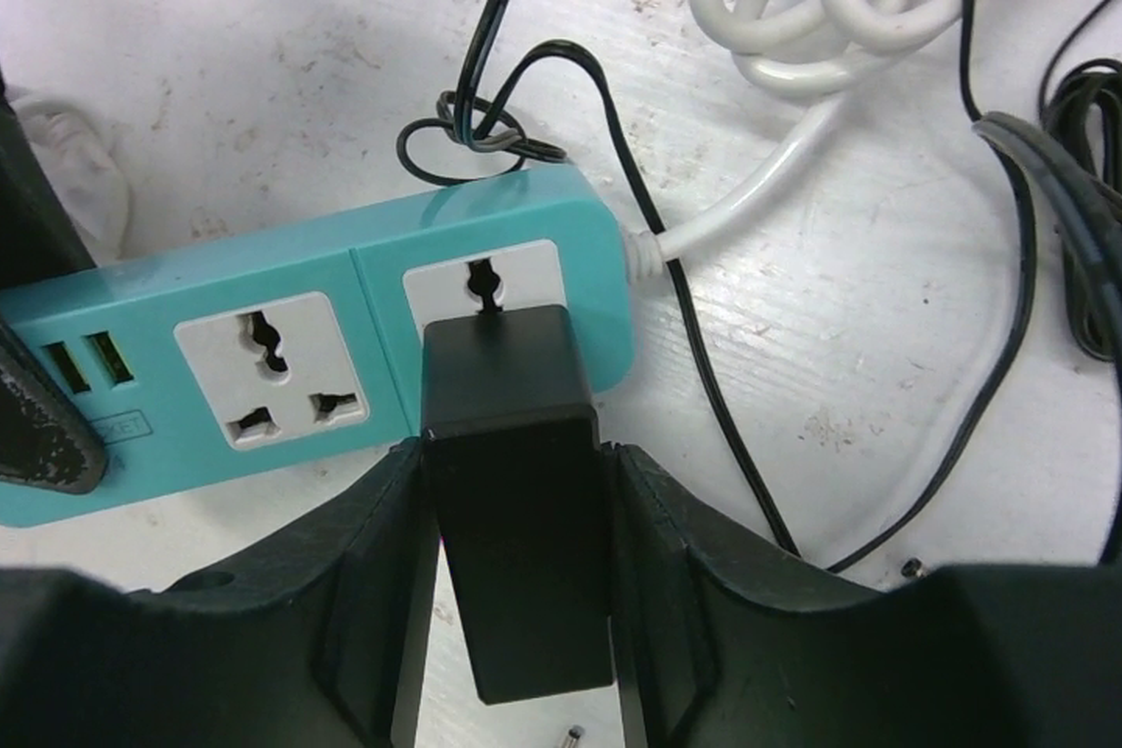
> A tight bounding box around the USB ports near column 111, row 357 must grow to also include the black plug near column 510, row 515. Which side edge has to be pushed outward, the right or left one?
right
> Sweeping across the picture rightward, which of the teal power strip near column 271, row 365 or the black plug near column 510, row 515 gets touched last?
the black plug
